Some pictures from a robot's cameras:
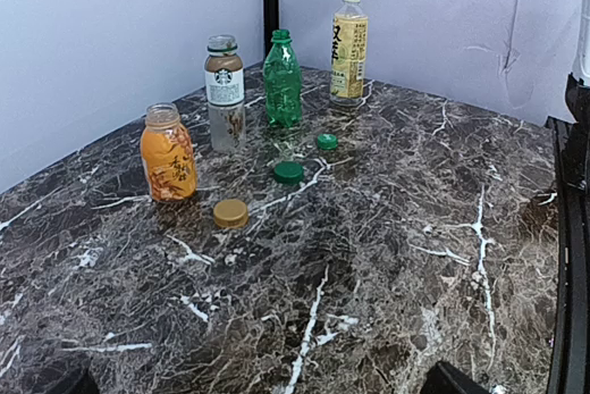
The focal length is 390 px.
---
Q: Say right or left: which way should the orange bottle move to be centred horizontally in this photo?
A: right
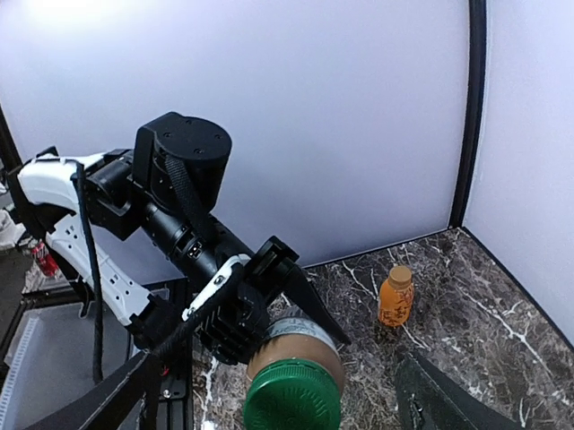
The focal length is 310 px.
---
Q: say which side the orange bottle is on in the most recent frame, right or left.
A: right
